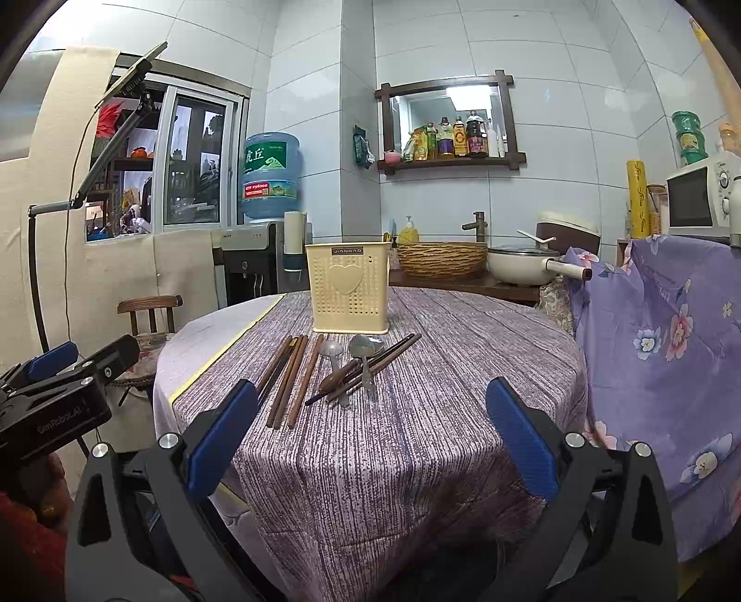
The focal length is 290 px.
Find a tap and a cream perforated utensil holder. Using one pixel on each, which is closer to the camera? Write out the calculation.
Tap: pixel (480, 224), depth ≈ 122.9 cm
Cream perforated utensil holder: pixel (348, 274), depth ≈ 47.1 cm
Compare the depths: 47.1 < 122.9
Closer to the camera: cream perforated utensil holder
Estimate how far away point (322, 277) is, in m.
0.48
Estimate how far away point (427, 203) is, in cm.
140.9
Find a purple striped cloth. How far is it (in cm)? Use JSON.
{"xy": [353, 492], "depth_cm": 18.2}
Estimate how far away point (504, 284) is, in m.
0.96
